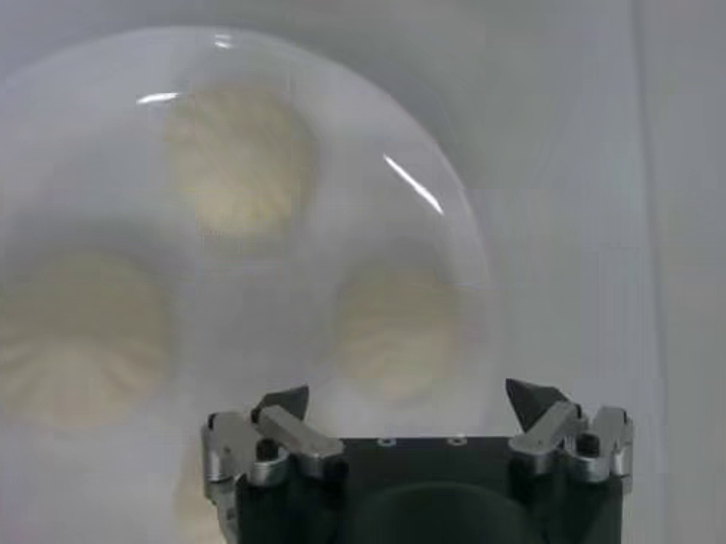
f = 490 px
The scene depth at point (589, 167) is 40 centimetres.
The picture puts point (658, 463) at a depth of 40 centimetres.
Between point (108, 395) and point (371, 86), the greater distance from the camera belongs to point (371, 86).
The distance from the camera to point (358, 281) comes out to 31 centimetres.
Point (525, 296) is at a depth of 36 centimetres.
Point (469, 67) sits 36 centimetres from the camera.
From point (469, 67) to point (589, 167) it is 13 centimetres.
